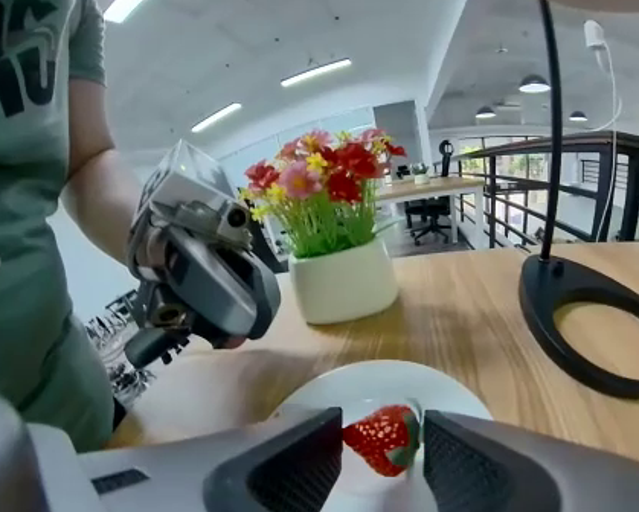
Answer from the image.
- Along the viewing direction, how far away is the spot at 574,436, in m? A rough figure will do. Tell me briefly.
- About 0.05 m.
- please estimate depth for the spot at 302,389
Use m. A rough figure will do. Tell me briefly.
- Depth: 0.16 m.
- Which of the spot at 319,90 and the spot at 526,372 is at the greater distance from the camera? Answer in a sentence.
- My answer is the spot at 319,90.
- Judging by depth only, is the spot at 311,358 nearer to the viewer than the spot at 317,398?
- nope
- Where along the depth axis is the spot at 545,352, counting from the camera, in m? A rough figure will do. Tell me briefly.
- Looks like 0.11 m.
